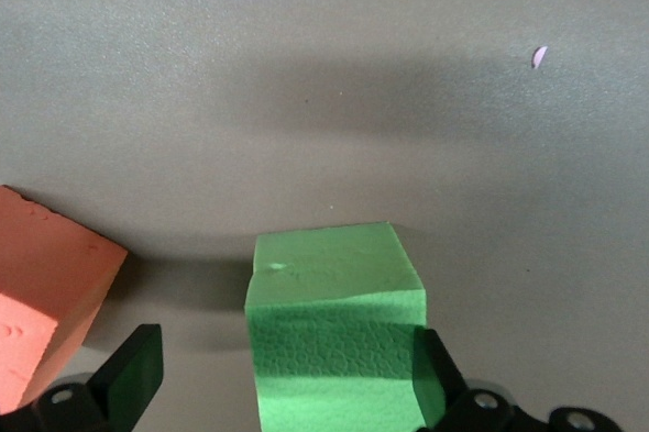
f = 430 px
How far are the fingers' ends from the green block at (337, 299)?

Around 3.9 cm.

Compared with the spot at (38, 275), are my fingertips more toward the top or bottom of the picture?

Bottom.

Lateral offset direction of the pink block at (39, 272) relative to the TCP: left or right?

Left.

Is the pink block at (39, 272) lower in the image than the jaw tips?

No.

